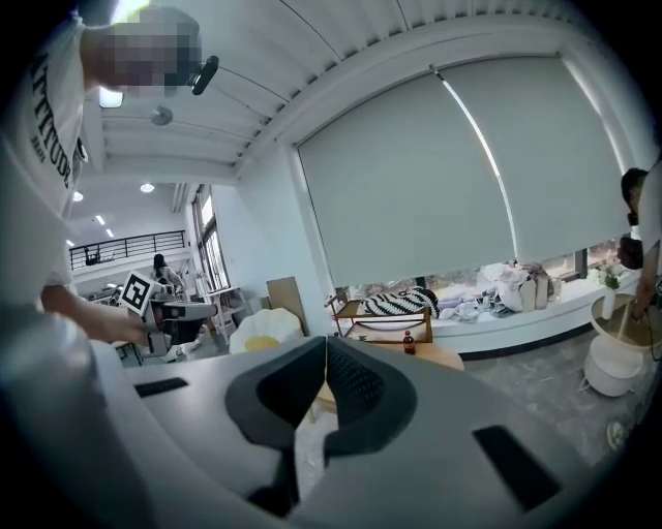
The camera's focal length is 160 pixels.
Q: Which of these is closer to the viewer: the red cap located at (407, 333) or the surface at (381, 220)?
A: red cap located at (407, 333)
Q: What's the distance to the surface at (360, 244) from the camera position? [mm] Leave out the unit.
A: 1464
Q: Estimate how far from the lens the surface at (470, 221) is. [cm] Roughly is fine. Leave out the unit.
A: 92
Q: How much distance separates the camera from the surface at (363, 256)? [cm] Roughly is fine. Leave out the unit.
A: 147
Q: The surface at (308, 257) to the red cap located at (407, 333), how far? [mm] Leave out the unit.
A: 1124
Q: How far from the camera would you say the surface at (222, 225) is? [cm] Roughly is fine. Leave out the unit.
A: 266
